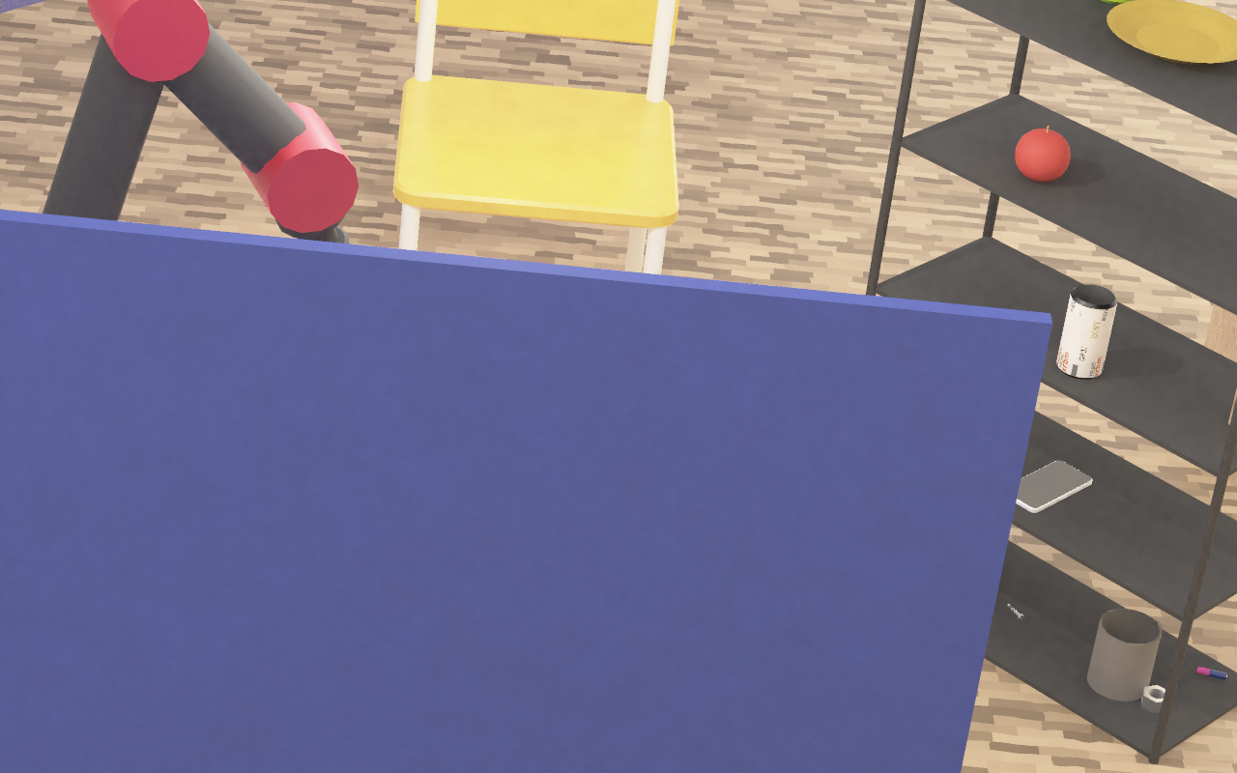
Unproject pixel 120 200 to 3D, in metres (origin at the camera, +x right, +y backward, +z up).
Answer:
(-0.534, -3.400, 0.200)

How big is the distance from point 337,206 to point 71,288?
0.521 m

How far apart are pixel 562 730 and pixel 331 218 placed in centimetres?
62.7

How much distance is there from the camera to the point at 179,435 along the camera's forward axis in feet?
10.022

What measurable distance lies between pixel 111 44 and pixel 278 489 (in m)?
0.534

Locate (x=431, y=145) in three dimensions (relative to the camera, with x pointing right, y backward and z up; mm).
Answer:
(-293, -4960, 377)

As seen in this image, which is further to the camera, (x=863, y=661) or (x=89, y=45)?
(x=89, y=45)

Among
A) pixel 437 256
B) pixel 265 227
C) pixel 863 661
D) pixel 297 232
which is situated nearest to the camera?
pixel 437 256

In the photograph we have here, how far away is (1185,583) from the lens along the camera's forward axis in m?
4.509

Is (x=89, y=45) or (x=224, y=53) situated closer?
(x=224, y=53)

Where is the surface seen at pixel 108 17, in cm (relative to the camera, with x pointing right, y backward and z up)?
(-52.8, -328.6, 38.2)

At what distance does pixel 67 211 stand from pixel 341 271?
0.544 meters

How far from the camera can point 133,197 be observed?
567.1cm

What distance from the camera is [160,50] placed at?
3296 millimetres

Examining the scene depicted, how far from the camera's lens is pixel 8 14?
6257mm

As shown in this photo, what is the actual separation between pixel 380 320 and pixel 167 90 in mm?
3168

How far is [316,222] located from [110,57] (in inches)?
11.43

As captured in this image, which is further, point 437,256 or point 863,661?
point 863,661

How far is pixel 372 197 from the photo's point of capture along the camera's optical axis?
576.7cm

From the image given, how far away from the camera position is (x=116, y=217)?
3412 millimetres

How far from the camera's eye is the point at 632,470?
10.070 ft

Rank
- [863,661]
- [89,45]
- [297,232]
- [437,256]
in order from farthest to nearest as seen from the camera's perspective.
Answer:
1. [89,45]
2. [297,232]
3. [863,661]
4. [437,256]

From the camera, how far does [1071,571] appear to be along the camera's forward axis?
4.957 meters
